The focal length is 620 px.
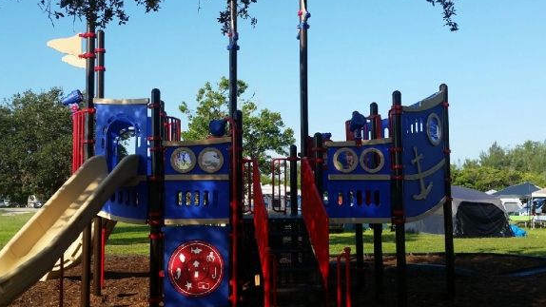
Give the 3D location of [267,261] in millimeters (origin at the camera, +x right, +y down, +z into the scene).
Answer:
(-60, 1182, 6814)

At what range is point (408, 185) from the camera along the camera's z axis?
8.98 meters

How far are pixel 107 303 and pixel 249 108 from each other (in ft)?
53.1

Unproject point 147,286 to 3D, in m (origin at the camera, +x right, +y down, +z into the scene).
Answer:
(-2.21, 2.35, 10.92)

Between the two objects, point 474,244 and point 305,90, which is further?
point 474,244

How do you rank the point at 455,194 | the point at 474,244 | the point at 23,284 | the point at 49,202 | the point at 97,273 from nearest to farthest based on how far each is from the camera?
the point at 23,284, the point at 49,202, the point at 97,273, the point at 474,244, the point at 455,194

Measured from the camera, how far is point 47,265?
696 cm

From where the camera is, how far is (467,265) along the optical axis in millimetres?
13501

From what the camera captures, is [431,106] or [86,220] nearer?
[86,220]

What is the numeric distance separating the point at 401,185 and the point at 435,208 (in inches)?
42.8

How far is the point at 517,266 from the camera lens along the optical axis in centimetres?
1323

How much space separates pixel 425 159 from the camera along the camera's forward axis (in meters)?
9.35

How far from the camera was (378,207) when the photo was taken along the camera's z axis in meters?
8.80

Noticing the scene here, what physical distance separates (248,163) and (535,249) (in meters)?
12.3

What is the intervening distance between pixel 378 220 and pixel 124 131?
416 cm

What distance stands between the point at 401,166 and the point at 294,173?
1868 mm

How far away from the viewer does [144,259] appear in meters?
14.9

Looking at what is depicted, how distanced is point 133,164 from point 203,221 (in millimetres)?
1229

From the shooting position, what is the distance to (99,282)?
10048mm

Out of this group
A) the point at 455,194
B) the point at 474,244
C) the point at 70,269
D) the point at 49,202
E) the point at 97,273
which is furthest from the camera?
the point at 455,194

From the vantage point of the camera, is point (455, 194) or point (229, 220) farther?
point (455, 194)

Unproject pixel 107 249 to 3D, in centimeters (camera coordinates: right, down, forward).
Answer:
(-517, 299, 1922)

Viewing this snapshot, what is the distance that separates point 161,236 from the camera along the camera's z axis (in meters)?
8.40
